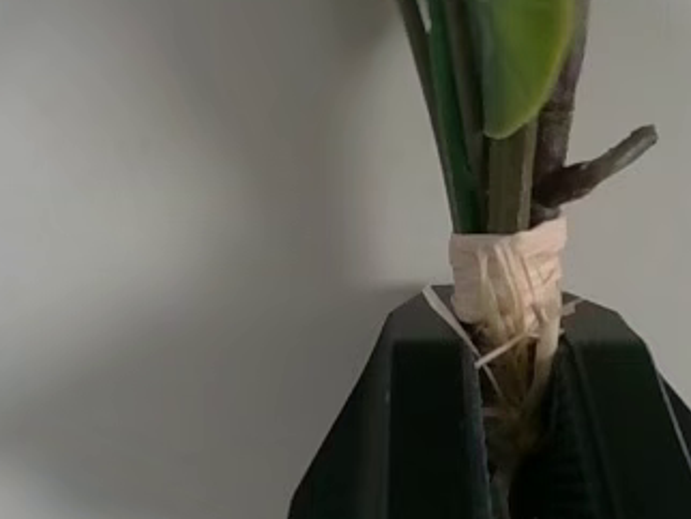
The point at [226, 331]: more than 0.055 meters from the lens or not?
Yes
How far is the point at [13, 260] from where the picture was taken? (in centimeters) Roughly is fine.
About 11 centimeters
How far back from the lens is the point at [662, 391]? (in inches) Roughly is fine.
About 3 inches
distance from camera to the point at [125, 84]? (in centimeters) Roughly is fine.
About 10 centimeters
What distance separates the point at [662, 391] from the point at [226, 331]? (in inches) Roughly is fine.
About 2 inches
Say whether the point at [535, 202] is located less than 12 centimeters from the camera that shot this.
Yes
